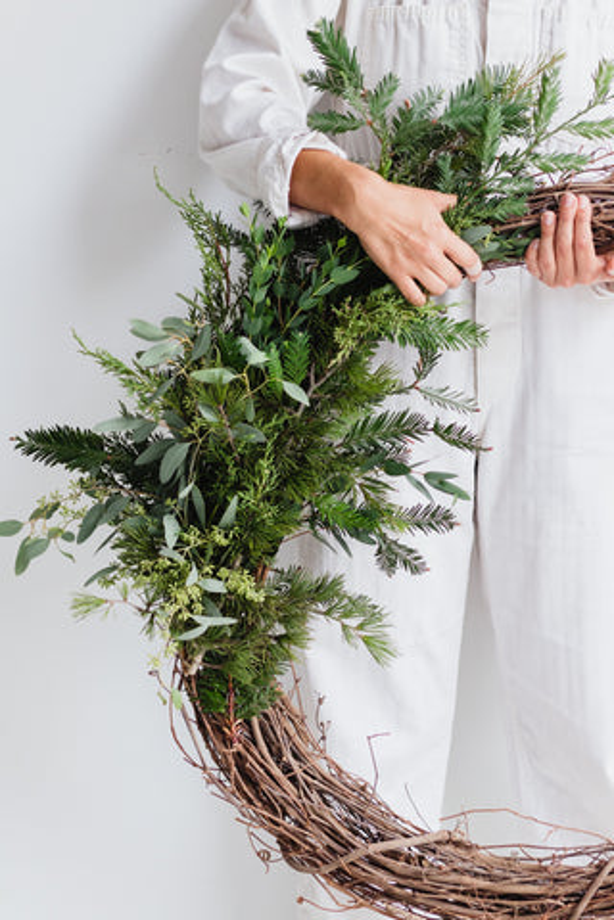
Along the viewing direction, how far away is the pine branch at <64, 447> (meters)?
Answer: 1.414 m.
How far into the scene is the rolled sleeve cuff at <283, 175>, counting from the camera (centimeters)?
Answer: 140.9 cm.
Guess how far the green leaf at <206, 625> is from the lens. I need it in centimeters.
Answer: 131.8 cm.
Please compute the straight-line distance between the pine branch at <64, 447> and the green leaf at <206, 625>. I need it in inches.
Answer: 9.1 in.
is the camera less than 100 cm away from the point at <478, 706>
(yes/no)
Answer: No.
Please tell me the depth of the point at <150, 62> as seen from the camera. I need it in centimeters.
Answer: 167.3 cm.
